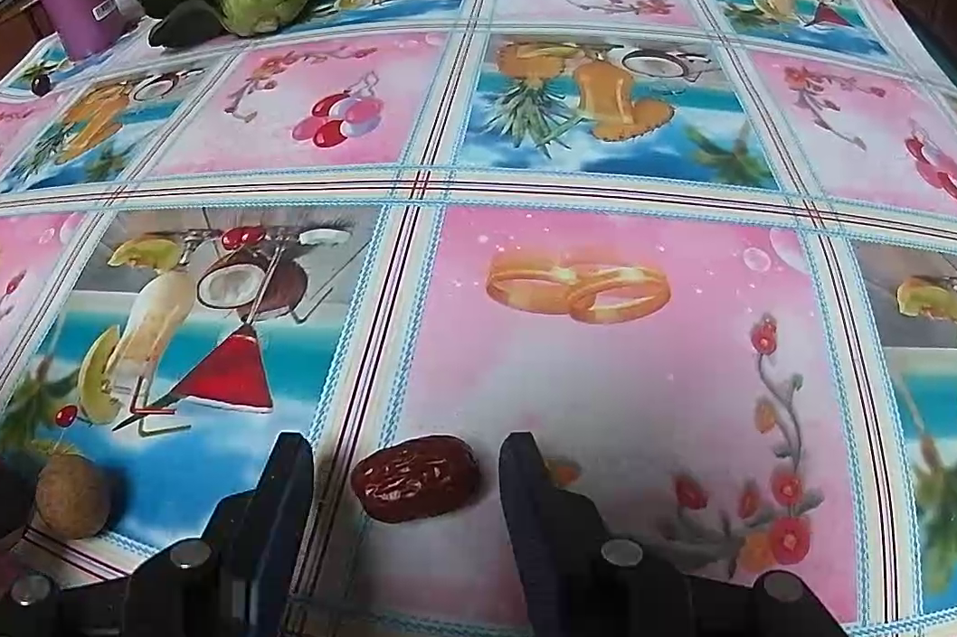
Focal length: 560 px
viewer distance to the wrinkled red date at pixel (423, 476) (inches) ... 4.5
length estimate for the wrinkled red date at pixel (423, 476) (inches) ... 1.1
